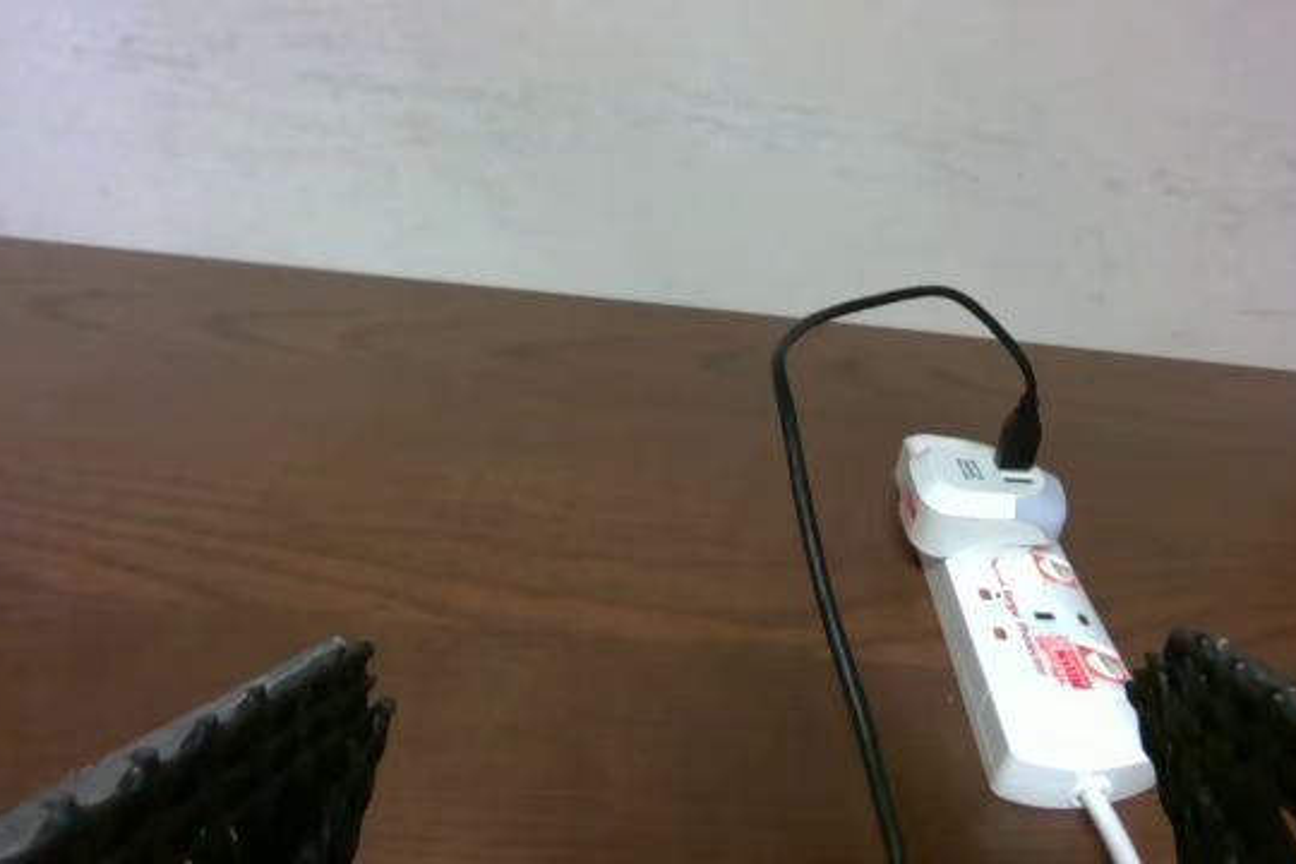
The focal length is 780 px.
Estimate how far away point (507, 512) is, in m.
0.379
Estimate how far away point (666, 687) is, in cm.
29.8
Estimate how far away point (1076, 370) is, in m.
0.603
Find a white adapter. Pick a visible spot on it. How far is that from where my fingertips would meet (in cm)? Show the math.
Where the fingertips would meet: at (740, 713), depth ≈ 9.5 cm
White adapter: at (1040, 663), depth ≈ 30.2 cm
Forward = object depth - fingertip depth = 30.2 - 9.5 = 20.7 cm
Right of the fingertips ≈ 11.6 cm
Down from the fingertips ≈ 5.7 cm
Distance = √(forward² + right² + down²) = √(20.7² + 11.6² + 5.7²) = 24.4 cm
